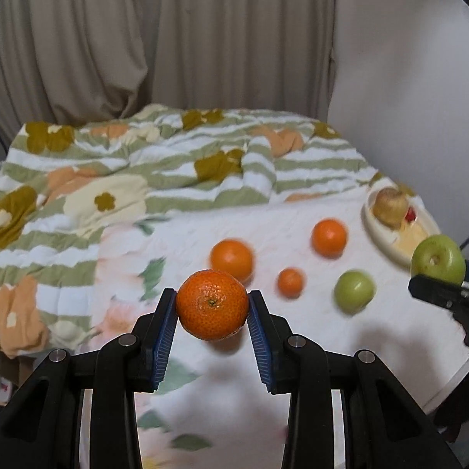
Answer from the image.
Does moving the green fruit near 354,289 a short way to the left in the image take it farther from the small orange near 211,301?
no
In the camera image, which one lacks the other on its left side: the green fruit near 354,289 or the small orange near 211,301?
the small orange
